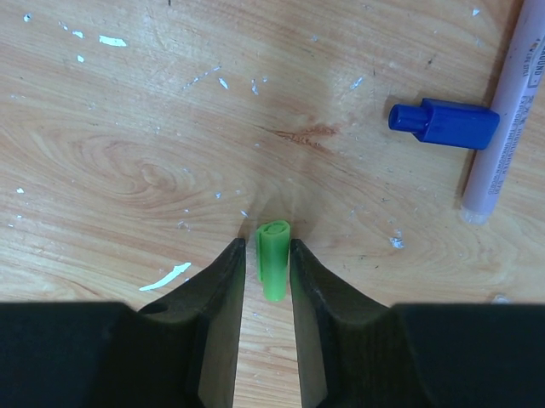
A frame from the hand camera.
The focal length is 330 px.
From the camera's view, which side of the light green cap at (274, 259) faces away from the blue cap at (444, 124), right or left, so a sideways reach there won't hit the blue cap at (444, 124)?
left
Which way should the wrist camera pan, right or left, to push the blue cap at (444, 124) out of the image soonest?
left
